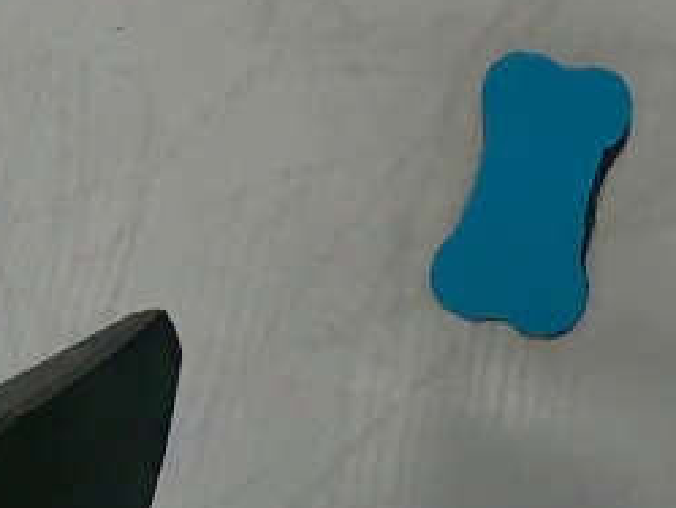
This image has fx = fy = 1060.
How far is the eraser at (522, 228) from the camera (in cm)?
28.1
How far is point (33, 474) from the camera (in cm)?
10.6
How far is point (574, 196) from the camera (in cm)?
27.7
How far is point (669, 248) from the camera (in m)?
0.293
